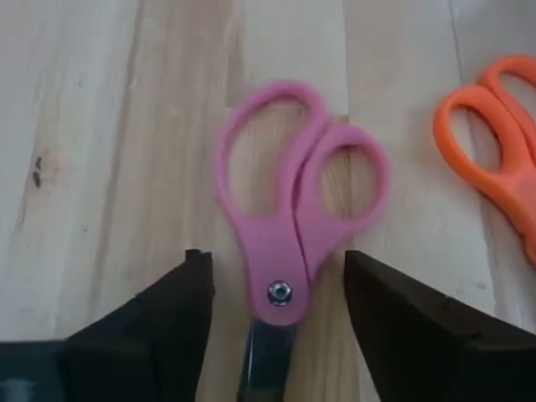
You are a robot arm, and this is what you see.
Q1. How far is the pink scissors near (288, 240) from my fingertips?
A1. 0.8 centimeters in a straight line.

